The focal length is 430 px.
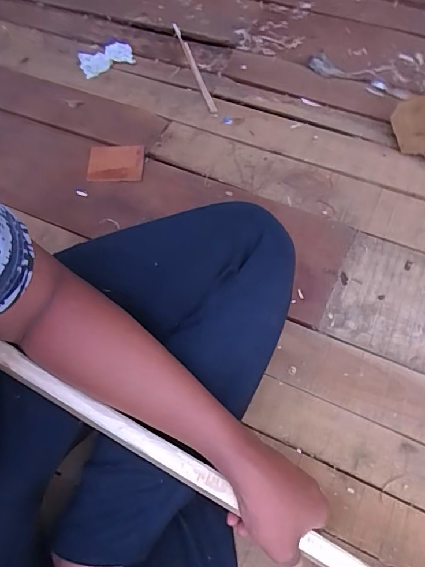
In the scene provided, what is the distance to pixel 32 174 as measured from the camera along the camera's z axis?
81.1 centimetres

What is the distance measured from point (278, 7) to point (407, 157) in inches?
20.38

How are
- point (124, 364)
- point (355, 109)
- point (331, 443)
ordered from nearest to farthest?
point (124, 364) → point (331, 443) → point (355, 109)

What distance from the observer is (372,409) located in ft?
1.884

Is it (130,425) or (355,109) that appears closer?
(130,425)

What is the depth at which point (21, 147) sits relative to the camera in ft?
2.790

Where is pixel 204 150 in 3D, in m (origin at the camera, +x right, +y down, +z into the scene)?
(-0.015, -0.255, 0.817)

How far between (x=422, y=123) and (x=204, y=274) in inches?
21.25

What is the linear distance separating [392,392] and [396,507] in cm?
14.1

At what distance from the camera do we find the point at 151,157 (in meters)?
0.816

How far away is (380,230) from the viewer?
27.93 inches

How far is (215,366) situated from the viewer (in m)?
0.447

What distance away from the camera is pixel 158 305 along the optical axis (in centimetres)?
44.1

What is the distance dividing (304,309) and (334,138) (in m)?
0.371

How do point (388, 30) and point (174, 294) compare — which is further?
point (388, 30)

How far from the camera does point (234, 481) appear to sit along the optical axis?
379mm

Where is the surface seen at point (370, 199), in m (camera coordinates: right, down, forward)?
(0.275, -0.146, 0.741)

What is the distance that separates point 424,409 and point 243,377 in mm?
282

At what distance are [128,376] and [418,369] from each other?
42.5 centimetres

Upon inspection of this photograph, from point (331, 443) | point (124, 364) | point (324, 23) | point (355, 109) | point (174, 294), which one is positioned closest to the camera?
point (124, 364)

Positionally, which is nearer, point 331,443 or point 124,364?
point 124,364

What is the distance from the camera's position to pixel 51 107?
89.8 centimetres

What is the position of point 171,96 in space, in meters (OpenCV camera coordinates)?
(-0.086, -0.396, 0.901)
